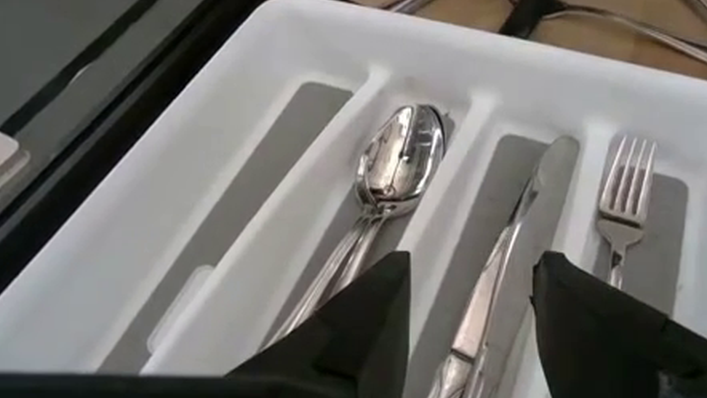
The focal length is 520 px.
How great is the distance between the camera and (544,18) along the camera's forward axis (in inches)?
12.56

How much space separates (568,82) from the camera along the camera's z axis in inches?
9.29

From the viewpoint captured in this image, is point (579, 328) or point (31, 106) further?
point (31, 106)

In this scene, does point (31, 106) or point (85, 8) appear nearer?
point (31, 106)

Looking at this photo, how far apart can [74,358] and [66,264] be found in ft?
0.135

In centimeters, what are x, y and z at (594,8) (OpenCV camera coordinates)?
(15.5, -12.3, 31.6)

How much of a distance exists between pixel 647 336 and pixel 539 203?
0.588 ft

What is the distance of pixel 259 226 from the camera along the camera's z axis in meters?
0.214

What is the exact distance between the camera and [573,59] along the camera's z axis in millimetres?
230

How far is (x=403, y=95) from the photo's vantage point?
28.3cm

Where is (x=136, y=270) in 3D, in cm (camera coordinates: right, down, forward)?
(-9.4, 3.2, 23.9)

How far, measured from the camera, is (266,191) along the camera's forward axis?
0.875ft

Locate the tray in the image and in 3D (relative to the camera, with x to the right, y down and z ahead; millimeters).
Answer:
[291,47], at (-34, -85, 293)

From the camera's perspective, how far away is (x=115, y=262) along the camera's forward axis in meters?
0.229

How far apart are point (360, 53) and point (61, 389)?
0.262 m

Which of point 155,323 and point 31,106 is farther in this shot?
point 31,106

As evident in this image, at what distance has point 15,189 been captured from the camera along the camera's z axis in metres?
0.273

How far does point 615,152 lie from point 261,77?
0.186 m
